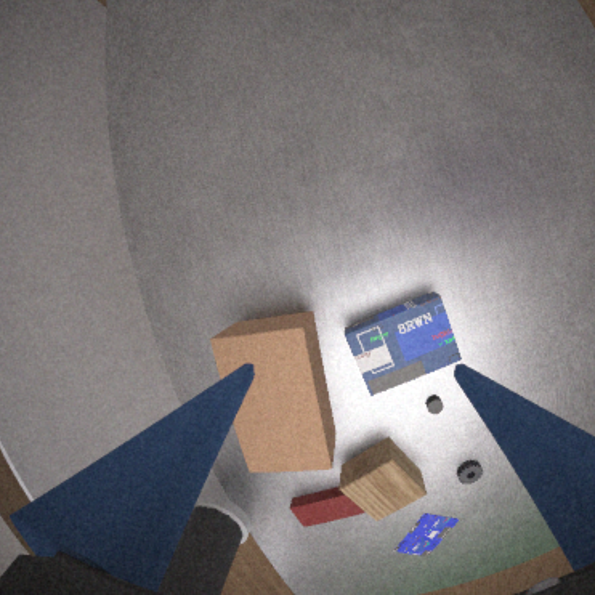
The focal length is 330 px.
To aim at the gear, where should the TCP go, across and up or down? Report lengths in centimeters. 14.0 cm to the right, 19.2 cm down
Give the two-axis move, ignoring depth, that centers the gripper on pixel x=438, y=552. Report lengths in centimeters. 13.8 cm to the right, 36.0 cm down
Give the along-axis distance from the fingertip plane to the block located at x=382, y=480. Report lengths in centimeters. 10.5 cm
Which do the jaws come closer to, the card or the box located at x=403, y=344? the box
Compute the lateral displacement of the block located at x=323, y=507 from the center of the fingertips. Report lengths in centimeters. 2.2 cm to the left
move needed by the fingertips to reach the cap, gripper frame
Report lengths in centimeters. 8.7 cm to the right, 10.1 cm down, 13.7 cm forward
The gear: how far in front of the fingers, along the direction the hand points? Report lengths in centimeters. 12.9 cm
